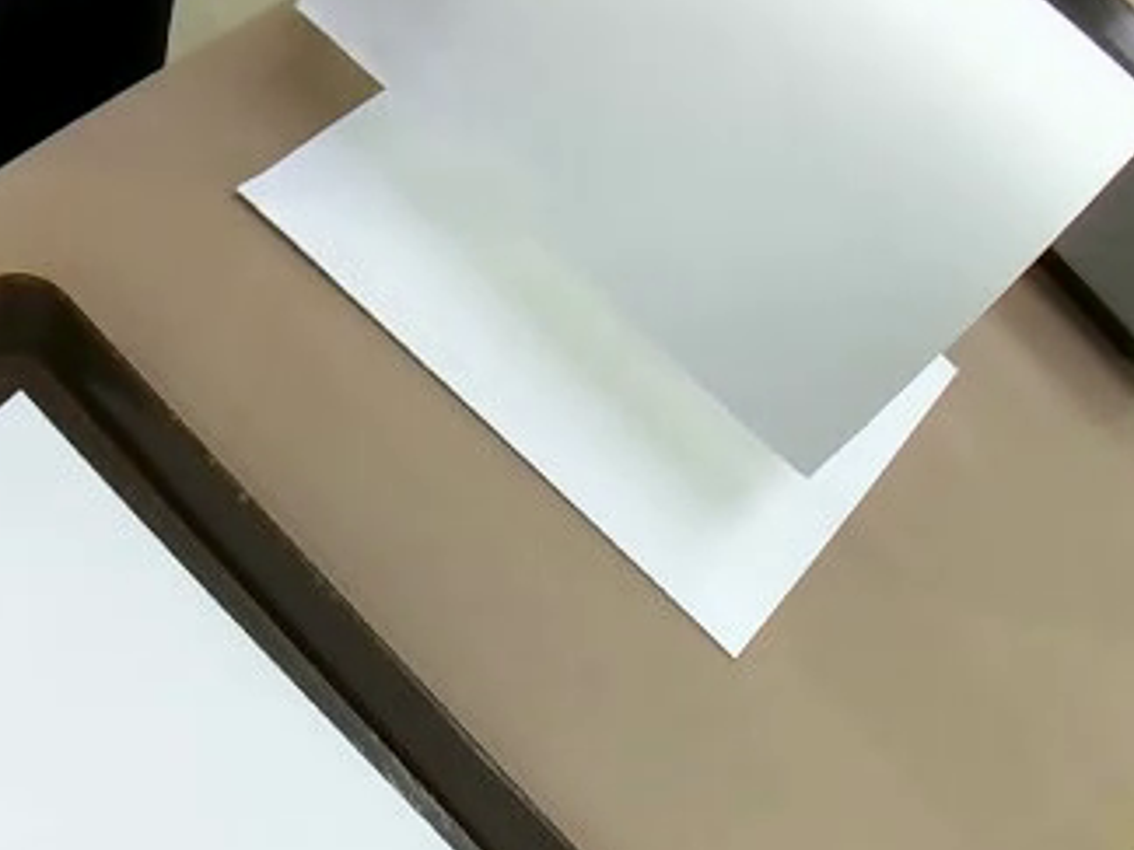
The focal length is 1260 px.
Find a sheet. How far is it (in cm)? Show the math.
Location: (404, 215)
Edge pixels: (353, 116), (845, 514)
Span in pixels = sqrt((845 - 353)^2 + (514 - 116)^2) = 633 px
Real span ≈ 29.3 cm
Distance = focal length * real span / span in pixels = 1260 * 29.3 / 633 = 58.3 cm
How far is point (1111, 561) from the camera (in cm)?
57.3
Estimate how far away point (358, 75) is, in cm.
58.3
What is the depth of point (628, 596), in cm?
51.2
